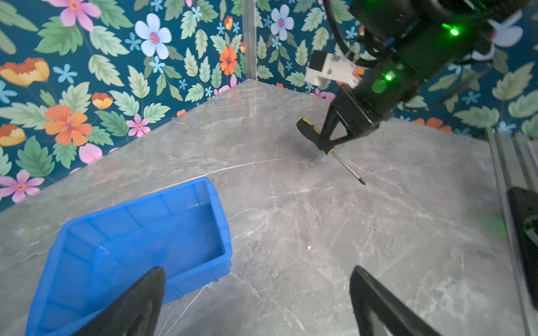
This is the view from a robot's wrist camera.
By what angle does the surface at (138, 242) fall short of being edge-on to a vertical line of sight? 89 degrees.
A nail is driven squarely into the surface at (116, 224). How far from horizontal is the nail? 7 degrees.
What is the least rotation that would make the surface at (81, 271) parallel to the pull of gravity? 5 degrees.
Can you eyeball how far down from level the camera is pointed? 43 degrees.
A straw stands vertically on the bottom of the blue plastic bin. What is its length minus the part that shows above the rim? 2.2 inches.
